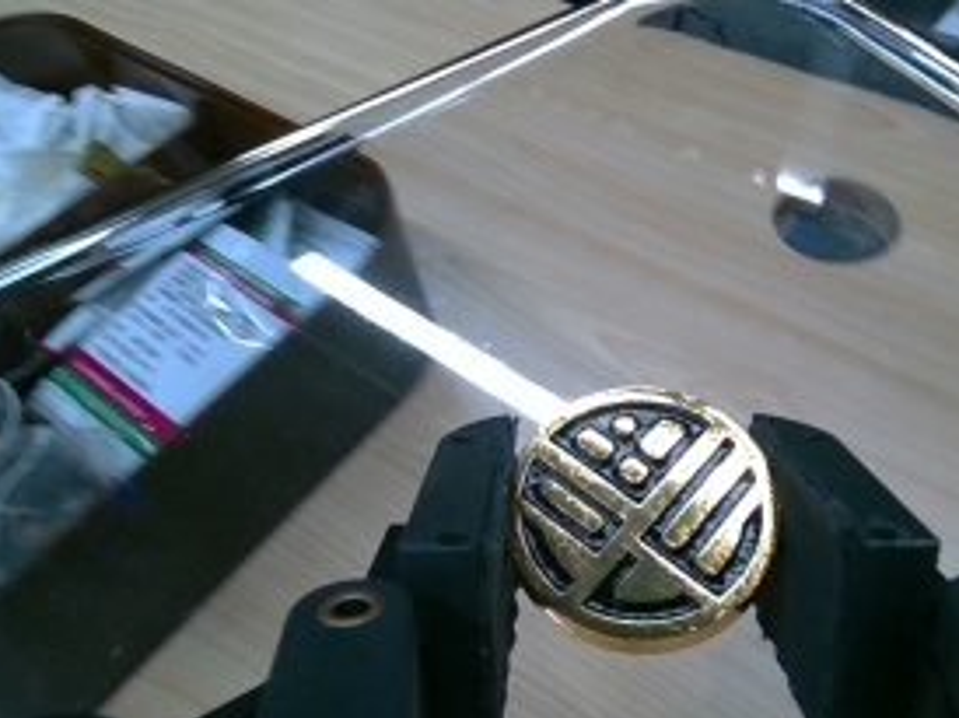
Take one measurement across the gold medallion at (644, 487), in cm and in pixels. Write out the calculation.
Physical size ≈ 3.0 cm
Edge pixels: (644, 390), (644, 649)
Size in the image = 649 − 390 = 259 px
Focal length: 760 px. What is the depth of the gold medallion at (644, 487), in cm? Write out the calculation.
Distance from the camera = focal length × physical size ÷ size in the image = 760 × 3.0 ÷ 259 = 8.8 cm
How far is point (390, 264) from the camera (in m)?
0.25
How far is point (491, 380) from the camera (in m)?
0.28
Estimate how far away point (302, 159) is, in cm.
27.1
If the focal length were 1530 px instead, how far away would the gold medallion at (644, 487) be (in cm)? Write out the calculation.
Distance from the camera = focal length × physical size ÷ size in the image = 1530 × 3.0 ÷ 259 = 17.7 cm
